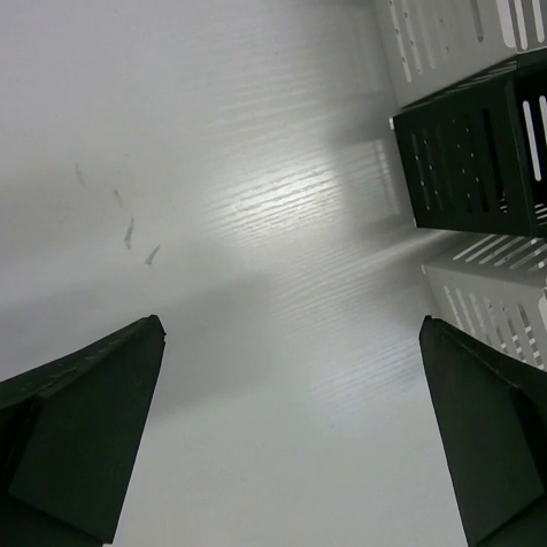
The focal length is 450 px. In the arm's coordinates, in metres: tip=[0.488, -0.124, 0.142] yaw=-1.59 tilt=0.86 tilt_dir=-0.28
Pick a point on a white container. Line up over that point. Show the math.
White container: at (439, 38)
Going straight down, the gripper lands at: (237, 292)
Error right in the image ≈ 0.097 m
Error up in the image ≈ 0.133 m
Image right, in the arm's axes = (cos(yaw), sin(yaw)) = (cos(-1.59), sin(-1.59)) = (-0.019, -1.000)
Image up, in the arm's axes = (-sin(yaw), cos(yaw)) = (1.000, -0.019)
Move = error right × image right + error up × image up = 0.097 × (-0.019, -1.000) + 0.133 × (1.000, -0.019) = (0.131, -0.100) m
Goal = tip + move = (0.488, -0.124) + (0.131, -0.100) = (0.619, -0.224) m
Distance to move = √(0.131² + (-0.100)²) = 0.165 m
Lined up before moving (within 0.02 m)? 0.165 ≥ 0.02, so no
